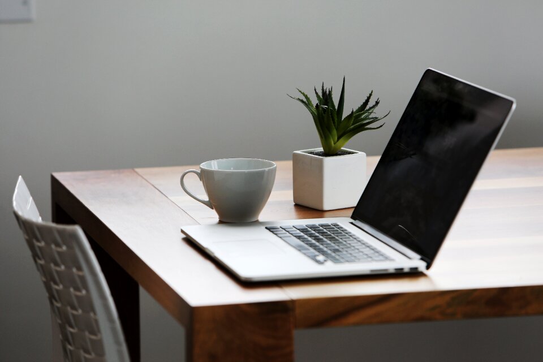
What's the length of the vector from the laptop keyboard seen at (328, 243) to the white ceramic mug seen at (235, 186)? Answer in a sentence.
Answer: The vector from the laptop keyboard seen at (328, 243) to the white ceramic mug seen at (235, 186) has a length of 0.18 m.
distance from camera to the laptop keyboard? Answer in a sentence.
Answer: The camera is separated from the laptop keyboard by 1.34 m.
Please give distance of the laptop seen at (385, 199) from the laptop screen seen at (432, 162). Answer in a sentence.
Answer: The actual distance between the laptop seen at (385, 199) and the laptop screen seen at (432, 162) is close to 0.09 m.
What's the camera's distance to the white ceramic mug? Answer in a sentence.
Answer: From where the picture was taken, the white ceramic mug is about 1.46 m away.
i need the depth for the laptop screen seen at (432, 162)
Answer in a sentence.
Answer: The depth of the laptop screen seen at (432, 162) is 1.36 m.
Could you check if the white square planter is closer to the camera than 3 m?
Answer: Yes
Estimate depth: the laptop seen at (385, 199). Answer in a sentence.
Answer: In this image, the depth of the laptop seen at (385, 199) is roughly 1.42 m.
